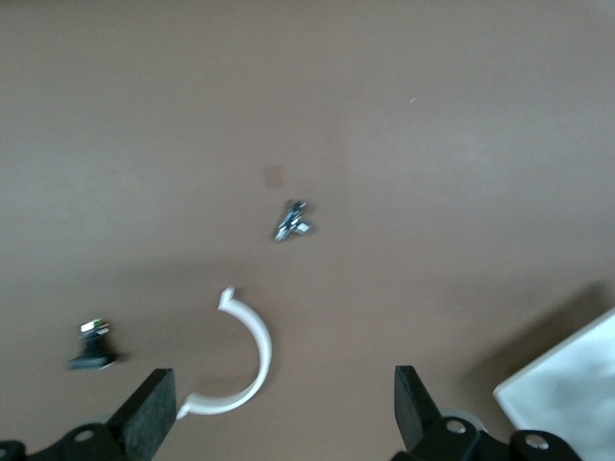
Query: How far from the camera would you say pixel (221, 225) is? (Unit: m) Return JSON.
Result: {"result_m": 0.517}
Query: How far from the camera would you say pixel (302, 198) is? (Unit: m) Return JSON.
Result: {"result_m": 0.514}
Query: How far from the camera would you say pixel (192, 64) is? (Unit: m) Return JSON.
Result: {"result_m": 0.499}
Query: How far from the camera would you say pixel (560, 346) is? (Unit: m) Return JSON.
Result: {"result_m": 0.470}
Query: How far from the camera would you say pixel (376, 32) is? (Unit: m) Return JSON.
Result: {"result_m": 0.496}
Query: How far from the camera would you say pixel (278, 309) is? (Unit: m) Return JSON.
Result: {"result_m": 0.528}
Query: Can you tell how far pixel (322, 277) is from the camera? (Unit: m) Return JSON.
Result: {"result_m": 0.524}
